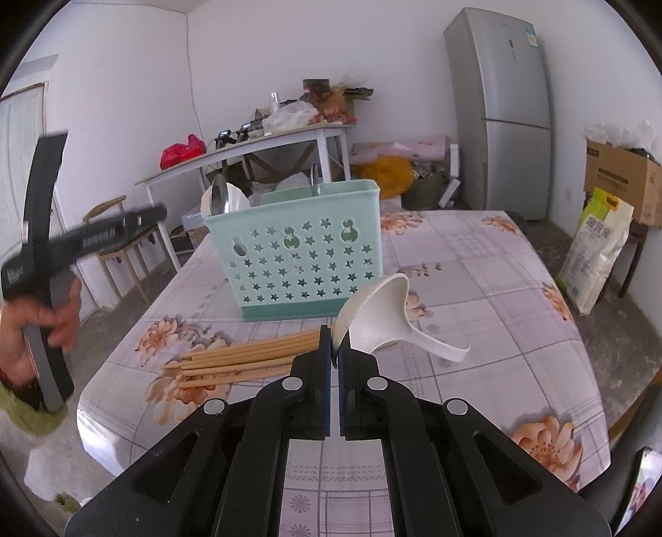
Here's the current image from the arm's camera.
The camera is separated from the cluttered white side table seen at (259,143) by 95.0 cm.
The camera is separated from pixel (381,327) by 14.8 cm.
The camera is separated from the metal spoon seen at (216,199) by 25.1 cm.
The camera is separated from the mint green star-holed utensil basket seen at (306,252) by 26.3 cm.
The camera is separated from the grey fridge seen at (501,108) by 115.0 cm.
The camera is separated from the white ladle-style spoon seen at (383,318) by 14.7 cm.
